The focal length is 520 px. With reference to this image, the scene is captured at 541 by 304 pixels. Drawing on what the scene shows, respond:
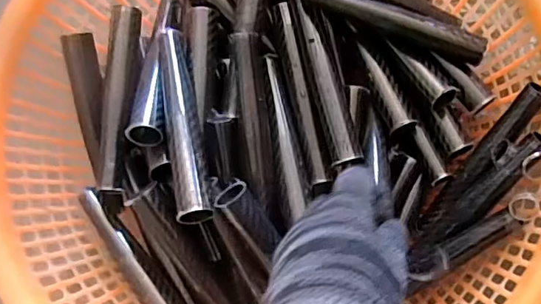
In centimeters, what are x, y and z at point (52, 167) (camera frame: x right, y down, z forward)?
(-16.7, 1.1, 42.3)

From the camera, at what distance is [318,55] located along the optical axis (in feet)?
1.287

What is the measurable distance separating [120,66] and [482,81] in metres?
0.287

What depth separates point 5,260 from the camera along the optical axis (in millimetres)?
370

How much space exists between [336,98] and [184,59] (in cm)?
11.8

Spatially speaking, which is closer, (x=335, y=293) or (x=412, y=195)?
(x=335, y=293)

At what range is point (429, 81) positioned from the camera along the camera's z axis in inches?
15.29

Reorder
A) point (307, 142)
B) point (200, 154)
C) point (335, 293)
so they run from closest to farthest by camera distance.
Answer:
point (335, 293) → point (200, 154) → point (307, 142)

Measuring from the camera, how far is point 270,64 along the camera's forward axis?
16.43 inches

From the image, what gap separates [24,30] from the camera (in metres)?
0.392

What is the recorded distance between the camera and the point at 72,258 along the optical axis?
0.410 m

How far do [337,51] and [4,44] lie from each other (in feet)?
0.798

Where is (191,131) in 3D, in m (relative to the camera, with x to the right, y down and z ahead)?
(-0.054, -0.015, 0.367)

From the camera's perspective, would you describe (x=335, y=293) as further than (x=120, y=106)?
No

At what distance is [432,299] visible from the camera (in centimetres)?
39.6

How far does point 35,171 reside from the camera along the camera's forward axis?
0.408m

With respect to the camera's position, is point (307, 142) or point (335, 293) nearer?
point (335, 293)

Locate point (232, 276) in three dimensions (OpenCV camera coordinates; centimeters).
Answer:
(-2.8, 9.3, 40.4)

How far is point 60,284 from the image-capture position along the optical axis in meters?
0.388

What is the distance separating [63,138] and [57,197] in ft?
0.155

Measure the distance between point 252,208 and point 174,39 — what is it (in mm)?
144

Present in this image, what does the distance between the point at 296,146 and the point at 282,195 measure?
3.9 cm

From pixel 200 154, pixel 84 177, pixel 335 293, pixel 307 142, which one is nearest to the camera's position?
pixel 335 293
